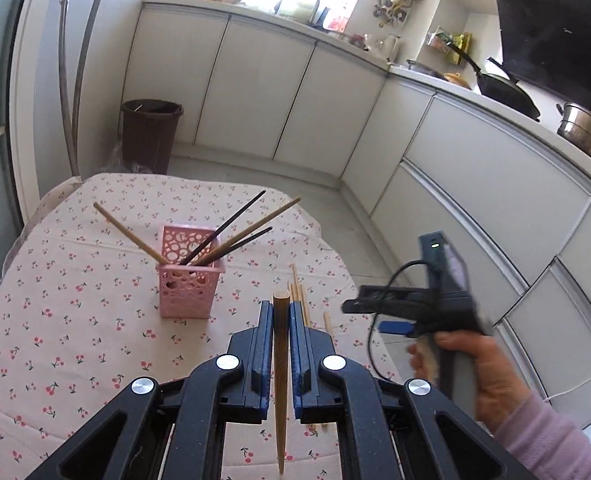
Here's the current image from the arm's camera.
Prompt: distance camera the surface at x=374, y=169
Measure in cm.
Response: Approximately 121.6 cm.

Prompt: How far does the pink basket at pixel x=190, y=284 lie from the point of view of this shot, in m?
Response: 0.289 m or so.

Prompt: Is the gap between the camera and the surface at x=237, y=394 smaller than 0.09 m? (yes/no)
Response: yes

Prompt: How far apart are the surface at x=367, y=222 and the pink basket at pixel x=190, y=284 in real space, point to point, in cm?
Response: The distance is about 108.6 cm.

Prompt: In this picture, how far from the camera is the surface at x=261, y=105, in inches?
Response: Approximately 45.3 in.

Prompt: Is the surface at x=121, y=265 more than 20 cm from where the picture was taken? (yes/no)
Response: yes

